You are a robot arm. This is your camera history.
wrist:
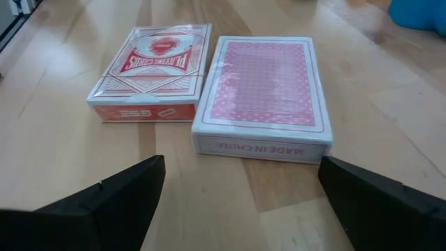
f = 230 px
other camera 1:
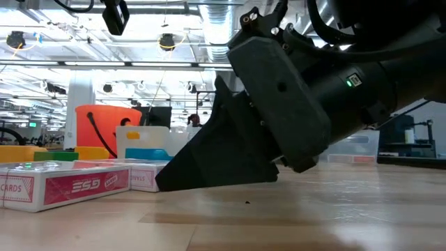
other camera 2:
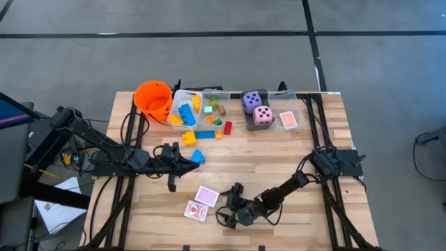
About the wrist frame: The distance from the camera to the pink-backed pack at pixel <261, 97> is 122 mm.
